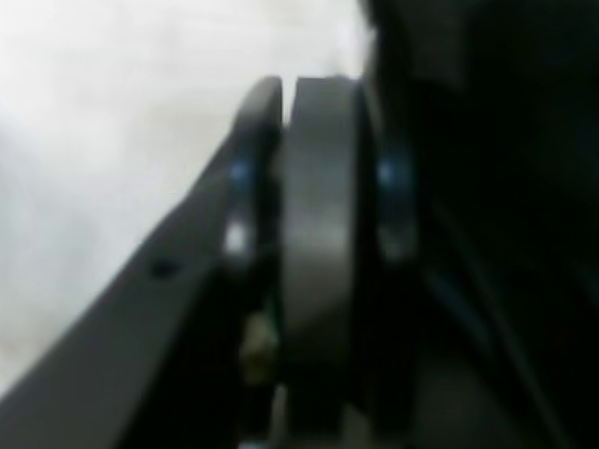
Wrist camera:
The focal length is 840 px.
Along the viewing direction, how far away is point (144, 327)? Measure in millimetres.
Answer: 77 mm
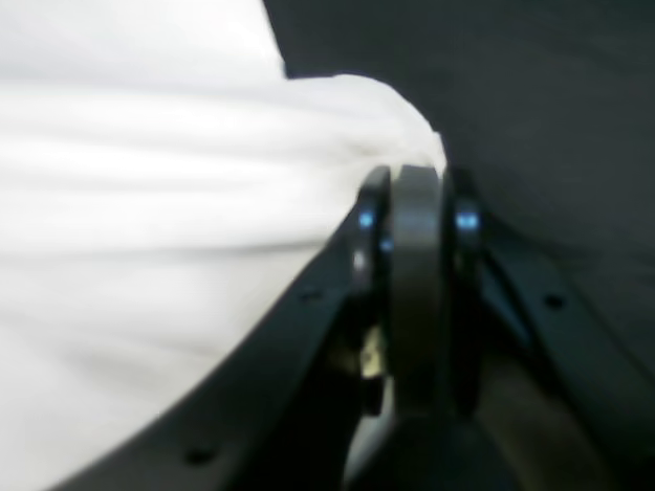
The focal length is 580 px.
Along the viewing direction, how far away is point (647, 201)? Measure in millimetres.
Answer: 198 mm
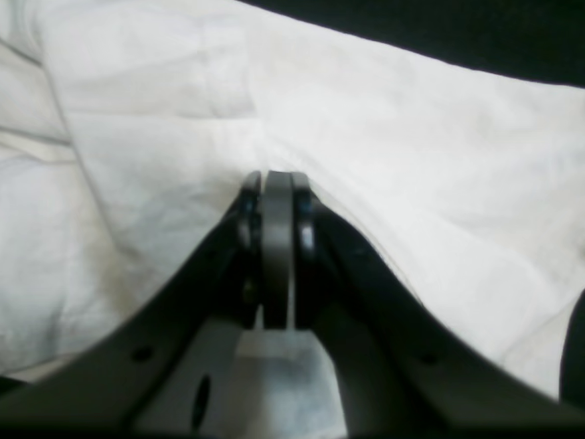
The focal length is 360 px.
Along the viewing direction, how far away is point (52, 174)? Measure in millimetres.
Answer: 146 mm
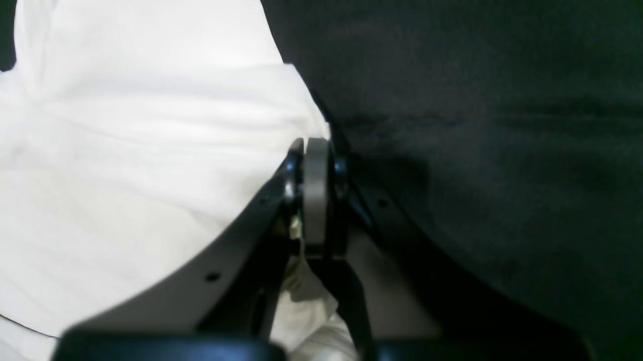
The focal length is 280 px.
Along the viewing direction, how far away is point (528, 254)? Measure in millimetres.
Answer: 180 mm
